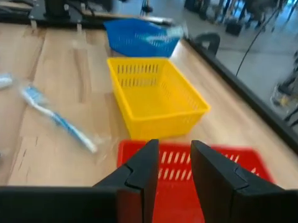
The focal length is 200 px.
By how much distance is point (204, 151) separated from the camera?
0.287 feet

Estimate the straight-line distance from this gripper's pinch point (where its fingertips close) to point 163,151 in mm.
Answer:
103

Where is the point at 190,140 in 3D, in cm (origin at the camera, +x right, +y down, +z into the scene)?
(6.1, 4.3, 29.6)

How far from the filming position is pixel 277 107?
6.395ft

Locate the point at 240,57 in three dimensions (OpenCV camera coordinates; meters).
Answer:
(1.361, -0.797, 2.915)

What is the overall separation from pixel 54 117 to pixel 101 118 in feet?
0.200

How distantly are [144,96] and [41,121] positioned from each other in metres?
0.165

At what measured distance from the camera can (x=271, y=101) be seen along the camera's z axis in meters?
2.039

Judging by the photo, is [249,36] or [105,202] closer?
[105,202]

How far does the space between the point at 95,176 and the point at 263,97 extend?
227.1 centimetres

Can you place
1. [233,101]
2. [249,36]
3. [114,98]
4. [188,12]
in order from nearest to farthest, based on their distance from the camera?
[114,98], [233,101], [249,36], [188,12]

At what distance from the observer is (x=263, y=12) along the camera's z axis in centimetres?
362.6

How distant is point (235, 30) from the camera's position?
3.792 metres

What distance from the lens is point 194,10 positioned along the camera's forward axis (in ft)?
14.256

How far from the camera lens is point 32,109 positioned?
0.971 feet

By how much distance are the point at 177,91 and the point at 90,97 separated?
0.143m

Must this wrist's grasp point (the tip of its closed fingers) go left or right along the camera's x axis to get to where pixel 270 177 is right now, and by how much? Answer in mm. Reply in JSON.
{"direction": "right", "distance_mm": 108}

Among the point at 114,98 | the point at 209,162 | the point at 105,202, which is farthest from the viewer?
the point at 114,98

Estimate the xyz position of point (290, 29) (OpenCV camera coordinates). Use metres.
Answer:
(2.843, -1.645, 3.878)

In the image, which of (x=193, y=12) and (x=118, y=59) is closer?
(x=118, y=59)

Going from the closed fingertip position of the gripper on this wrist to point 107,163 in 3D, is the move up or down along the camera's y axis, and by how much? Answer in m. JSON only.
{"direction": "down", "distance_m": 0.043}

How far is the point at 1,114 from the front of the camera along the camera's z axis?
0.918 ft

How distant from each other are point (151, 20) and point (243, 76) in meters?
2.070

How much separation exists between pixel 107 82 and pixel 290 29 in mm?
4809

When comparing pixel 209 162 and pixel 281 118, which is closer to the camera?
pixel 209 162

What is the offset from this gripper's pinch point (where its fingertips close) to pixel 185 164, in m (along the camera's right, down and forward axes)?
(0.023, 0.039, 0.110)

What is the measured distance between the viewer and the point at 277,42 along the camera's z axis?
3556mm
